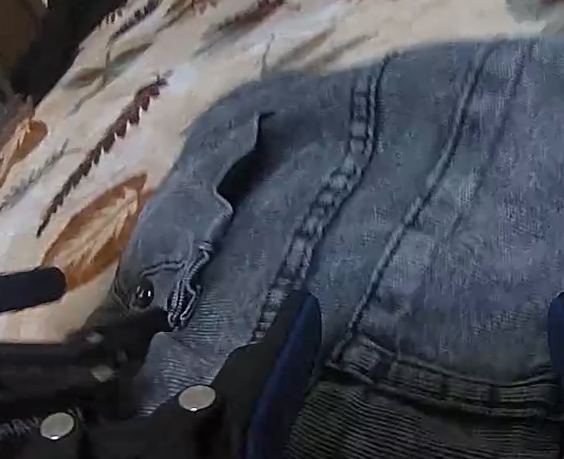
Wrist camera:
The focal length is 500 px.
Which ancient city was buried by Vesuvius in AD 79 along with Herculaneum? Pompeii
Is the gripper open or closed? The gripper is open.
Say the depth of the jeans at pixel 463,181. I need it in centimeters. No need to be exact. 15 centimeters
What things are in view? A blue-grey denim garment, a cream cloth with a leaf pattern, and parts of a black and blue gripper are in view.
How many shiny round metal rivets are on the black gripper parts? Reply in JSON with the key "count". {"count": 2}
